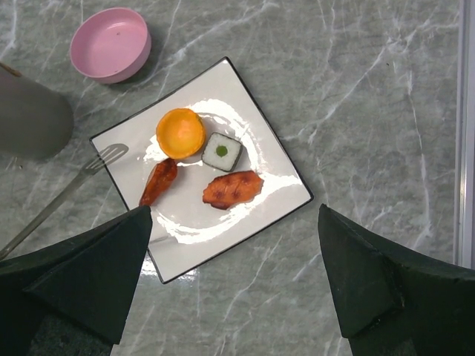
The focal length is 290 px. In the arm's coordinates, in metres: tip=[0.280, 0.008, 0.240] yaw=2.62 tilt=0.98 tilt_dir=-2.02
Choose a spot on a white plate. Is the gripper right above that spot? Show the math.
White plate: at (191, 231)
Going straight down, the gripper lands at: (259, 208)
Gap right in the picture ≈ -0.086 m
Gap up in the picture ≈ -0.029 m
Picture right, in the arm's axes = (cos(yaw), sin(yaw)) = (cos(2.62), sin(2.62)) = (-0.867, 0.498)
Picture up, in the arm's axes = (-sin(yaw), cos(yaw)) = (-0.498, -0.867)
Move = gap right * picture right + gap up * picture up = -0.086 * (-0.867, 0.498) + (-0.029) * (-0.498, -0.867) = (0.089, -0.018) m
New position = tip + move = (0.280, 0.008) + (0.089, -0.018) = (0.369, -0.010) m
Distance to move = sqrt(0.089^2 + (-0.018)^2) = 0.091 m
Lined up (within 0.02 m)? 0.091 >= 0.02, so no
